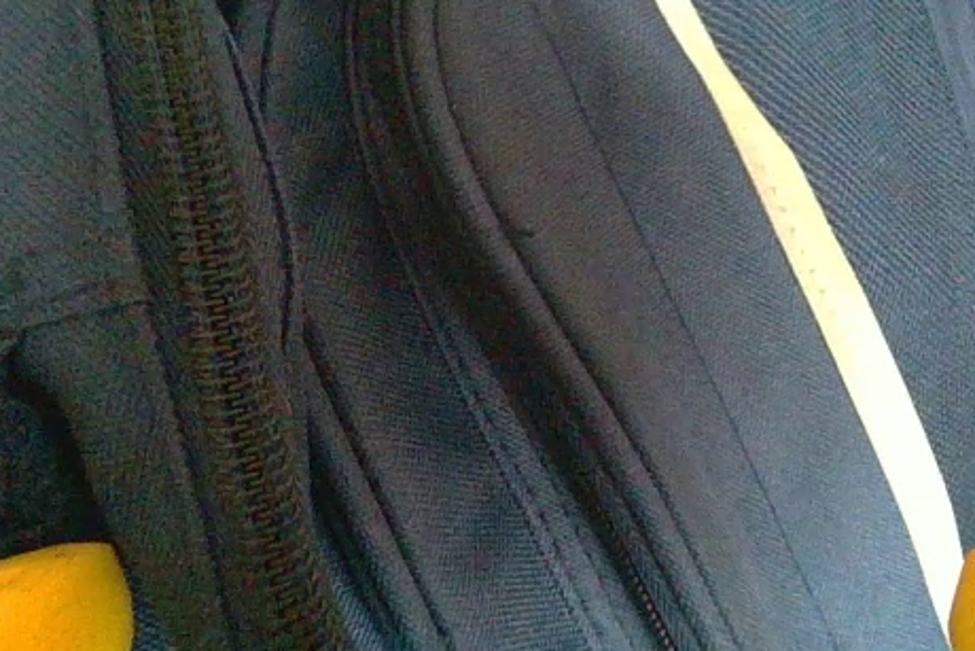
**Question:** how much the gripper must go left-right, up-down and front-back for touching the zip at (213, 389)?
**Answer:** 3 centimetres to the left, 2 centimetres up and 0 centimetres forward

